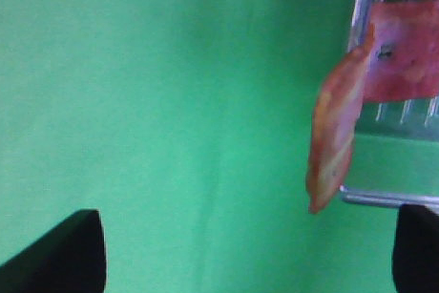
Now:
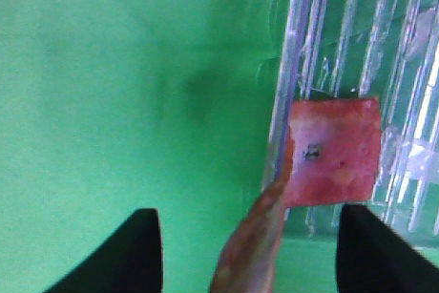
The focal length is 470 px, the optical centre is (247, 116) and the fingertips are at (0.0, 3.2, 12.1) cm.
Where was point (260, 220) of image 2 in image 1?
[351, 67]
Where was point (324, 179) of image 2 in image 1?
[395, 77]
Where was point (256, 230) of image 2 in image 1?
[347, 75]
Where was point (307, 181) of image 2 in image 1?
[380, 80]
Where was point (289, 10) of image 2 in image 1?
out of view
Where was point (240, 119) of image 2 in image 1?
[319, 23]
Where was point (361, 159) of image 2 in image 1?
[431, 58]
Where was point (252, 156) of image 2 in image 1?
[329, 58]
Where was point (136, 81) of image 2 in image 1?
out of view
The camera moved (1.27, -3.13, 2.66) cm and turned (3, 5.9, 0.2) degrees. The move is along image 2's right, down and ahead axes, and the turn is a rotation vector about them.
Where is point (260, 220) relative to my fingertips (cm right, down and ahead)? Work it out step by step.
Match in image 1: (351, 67)
Lens distortion: small
Corrected for the turn = (351, 67) rotated by (-3, -5.9, -0.2) degrees = (301, 92)
Disparity in y = 92 - 220 = -128 px
Pixels from centre = 92 - 116 = -24 px
Depth = (focal length × move down - pixels from centre × move ahead) / disparity = (470 × (-3.13) - (-24) × 2.66) / (-128) = (-1471.1 - (-63.84)) / (-128) = -1407.26 / (-128) = 11.0 cm
Right of the camera = (x - centre x) × depth / focal length = (260 - 247) × 11.0 / 470 = 0.3 cm
Down from the camera = (y - centre y) × depth / focal length = (220 - 116) × 11.0 / 470 = 2.4 cm
From the fingertips = (right, down, depth) - fingertips = (0.3, 2.4, 11.0) - (0.0, 3.2, 12.1) = (0.3, -0.8, -1.1) cm
Would closing now pinch that exact spot? maybe
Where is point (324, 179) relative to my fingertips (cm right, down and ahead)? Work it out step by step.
Match in image 1: (395, 77)
Lens distortion: small
Corrected for the turn = (395, 77) rotated by (-3, -5.9, -0.2) degrees = (343, 102)
Disparity in y = 102 - 179 = -77 px
Pixels from centre = 102 - 116 = -14 px
Depth = (focal length × move down - pixels from centre × move ahead) / disparity = (470 × (-3.13) - (-14) × 2.66) / (-77) = (-1471.1 - (-37.24)) / (-77) = -1433.86 / (-77) = 18.6 cm
Right of the camera = (x - centre x) × depth / focal length = (324 - 247) × 18.6 / 470 = 3.0 cm
Down from the camera = (y - centre y) × depth / focal length = (179 - 116) × 18.6 / 470 = 2.5 cm
From the fingertips = (right, down, depth) - fingertips = (3.0, 2.5, 18.6) - (0.0, 3.2, 12.1) = (3.0, -0.7, 6.5) cm
Would closing now pinch that exact spot? no
